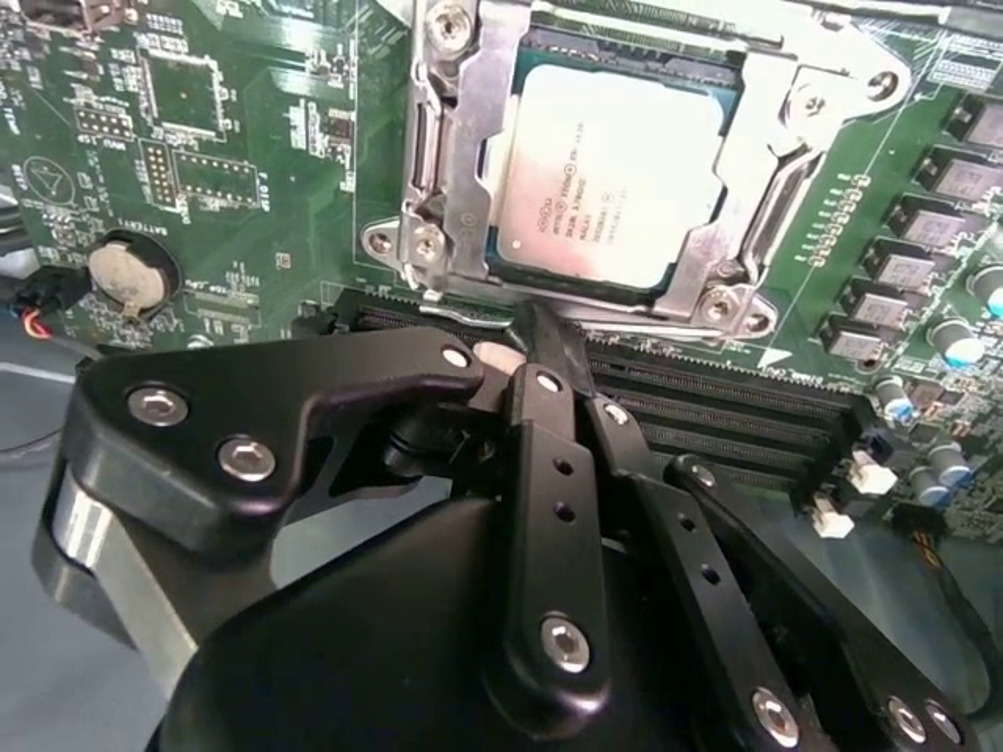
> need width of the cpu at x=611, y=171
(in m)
Best guess: 0.044 metres.
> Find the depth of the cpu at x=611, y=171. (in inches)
Roughly 5.0 inches.
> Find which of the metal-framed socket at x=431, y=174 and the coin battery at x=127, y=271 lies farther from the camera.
The coin battery, by depth.
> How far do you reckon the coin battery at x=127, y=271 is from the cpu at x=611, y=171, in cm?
Somewhere around 12.6 centimetres.
